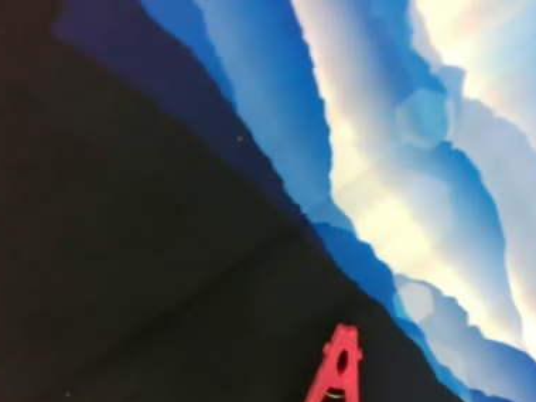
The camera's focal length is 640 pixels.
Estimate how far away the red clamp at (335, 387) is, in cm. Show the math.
Actual span ≈ 2.2 cm
Edge pixels: (315, 379), (358, 396)
Span in pixels = √((358 - 315)² + (396 - 379)²) = 46 px
Distance from the camera = focal length · actual span / span in pixels = 640 · 2.2 / 46 = 30.6 cm
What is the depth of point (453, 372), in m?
0.300
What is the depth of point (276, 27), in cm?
28.0
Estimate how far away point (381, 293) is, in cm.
29.5
